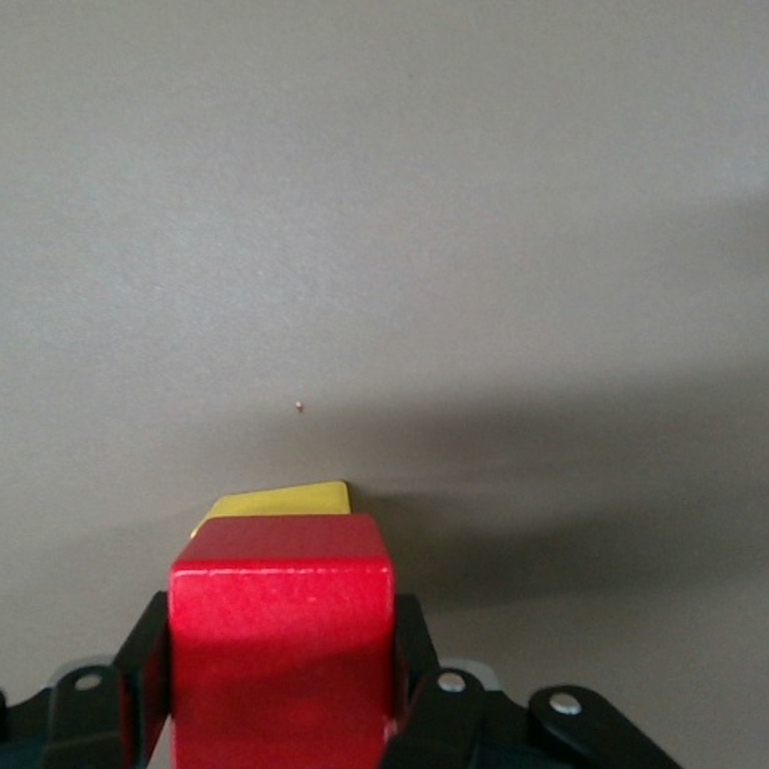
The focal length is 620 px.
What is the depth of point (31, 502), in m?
0.241
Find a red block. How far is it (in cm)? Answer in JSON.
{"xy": [279, 641], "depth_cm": 13.7}
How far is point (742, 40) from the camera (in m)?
0.222
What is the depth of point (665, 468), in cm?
23.6
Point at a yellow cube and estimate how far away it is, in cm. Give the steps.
Pixel: (276, 502)
Endpoints: (204, 517), (348, 495)
Size in pixels = sqrt((348 - 204)^2 + (517 - 495)^2) = 146 px
Physical size: about 5.2 cm
Distance = focal length * physical size / size in pixels = 620 * 5.2 / 146 = 22.1 cm
